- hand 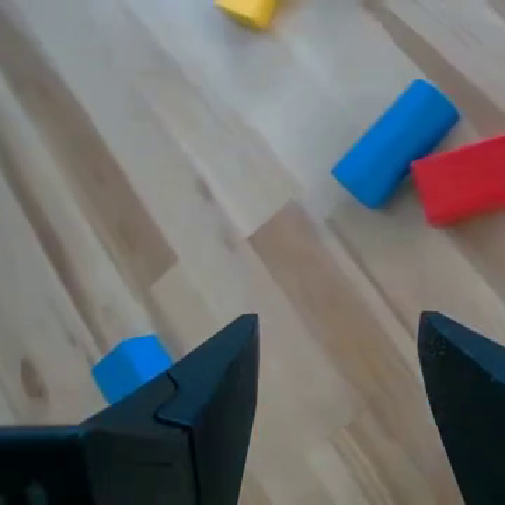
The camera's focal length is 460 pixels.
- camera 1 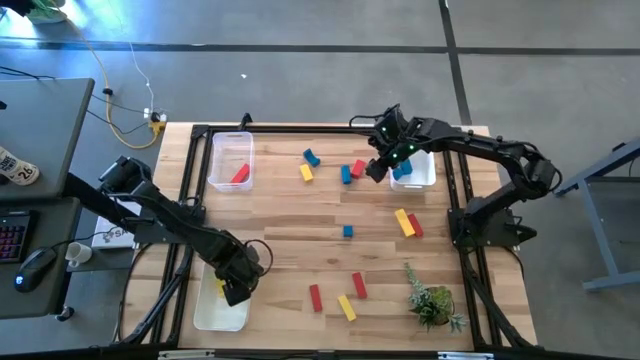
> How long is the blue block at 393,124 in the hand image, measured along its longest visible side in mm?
63 millimeters
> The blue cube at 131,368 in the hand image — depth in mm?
265 millimeters
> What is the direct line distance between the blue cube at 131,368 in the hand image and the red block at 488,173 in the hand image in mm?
219 millimeters
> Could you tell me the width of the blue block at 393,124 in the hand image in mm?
26 millimeters
